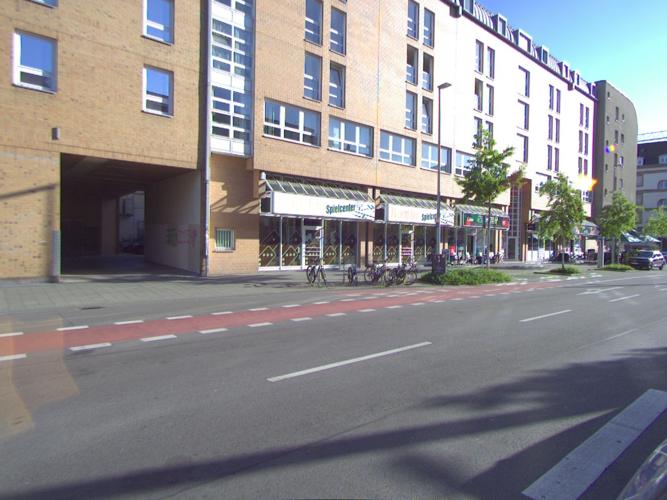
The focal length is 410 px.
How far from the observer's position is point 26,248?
534 inches

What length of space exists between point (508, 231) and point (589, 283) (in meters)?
19.4

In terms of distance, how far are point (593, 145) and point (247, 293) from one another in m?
46.7

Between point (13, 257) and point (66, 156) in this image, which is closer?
point (13, 257)

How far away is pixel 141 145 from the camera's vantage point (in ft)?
51.7

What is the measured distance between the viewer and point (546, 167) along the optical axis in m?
38.1

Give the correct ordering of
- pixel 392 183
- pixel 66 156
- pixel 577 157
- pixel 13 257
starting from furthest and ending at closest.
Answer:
pixel 577 157 > pixel 392 183 > pixel 66 156 > pixel 13 257

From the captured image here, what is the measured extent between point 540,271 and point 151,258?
23.2 m

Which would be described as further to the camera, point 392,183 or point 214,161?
point 392,183

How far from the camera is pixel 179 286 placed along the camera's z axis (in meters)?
14.2

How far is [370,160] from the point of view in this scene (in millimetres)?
23522

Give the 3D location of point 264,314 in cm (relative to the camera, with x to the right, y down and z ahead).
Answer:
(-154, 139, 931)

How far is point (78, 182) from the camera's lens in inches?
910

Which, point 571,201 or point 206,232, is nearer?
point 206,232

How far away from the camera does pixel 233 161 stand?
62.0 feet

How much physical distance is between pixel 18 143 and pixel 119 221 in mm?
24140

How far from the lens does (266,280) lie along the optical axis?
54.8 feet

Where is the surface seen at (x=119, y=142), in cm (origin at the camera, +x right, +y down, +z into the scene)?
(-789, -381, 1527)

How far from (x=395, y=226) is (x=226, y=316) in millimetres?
18926

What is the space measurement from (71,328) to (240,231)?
11.8m

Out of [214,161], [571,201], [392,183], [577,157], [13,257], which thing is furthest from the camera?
[577,157]

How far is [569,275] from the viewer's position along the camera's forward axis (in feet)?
79.1

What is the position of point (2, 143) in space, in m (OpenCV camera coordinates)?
(-10.46, -3.25, 13.10)
